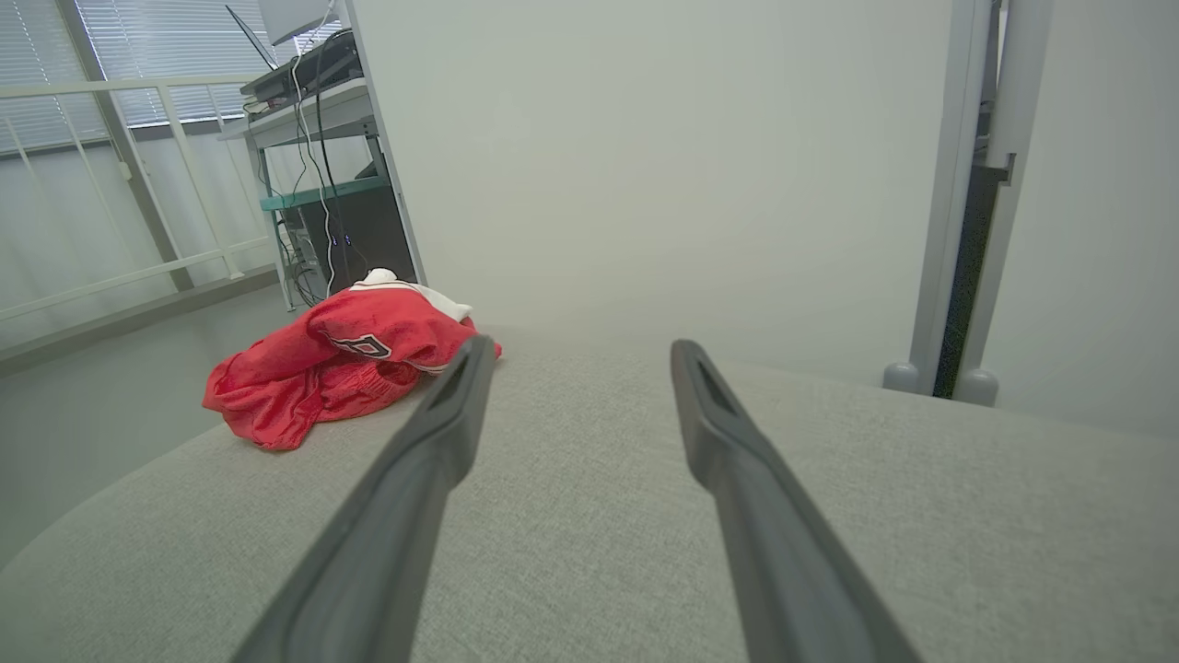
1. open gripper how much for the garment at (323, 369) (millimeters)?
approx. 104 mm
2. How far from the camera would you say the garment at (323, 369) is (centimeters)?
approx. 41.7 cm
